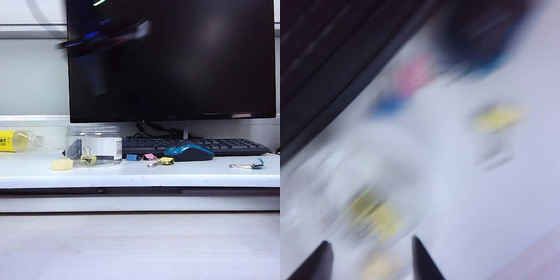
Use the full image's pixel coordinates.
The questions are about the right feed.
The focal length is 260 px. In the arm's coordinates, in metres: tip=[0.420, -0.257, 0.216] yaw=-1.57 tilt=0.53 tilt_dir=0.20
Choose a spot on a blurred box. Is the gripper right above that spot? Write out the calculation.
Blurred box: at (366, 204)
Spot straight below the gripper: (403, 187)
Offset right in the picture ~ -0.032 m
Offset up in the picture ~ -0.016 m
Picture right, in the arm's axes = (cos(yaw), sin(yaw)) = (cos(-1.57), sin(-1.57)) = (0.001, -1.000)
Picture up, in the arm's axes = (-sin(yaw), cos(yaw)) = (1.000, 0.001)
Move = offset right * picture right + offset up * picture up = -0.032 * (0.001, -1.000) + (-0.016) * (1.000, 0.001) = (-0.016, 0.032) m
Target = tip + move = (0.420, -0.257) + (-0.016, 0.032) = (0.404, -0.225) m
Length of the move = sqrt((-0.016)**2 + 0.032**2) = 0.036 m
Lined up (within 0.02 m)? 0.036 >= 0.02, so no
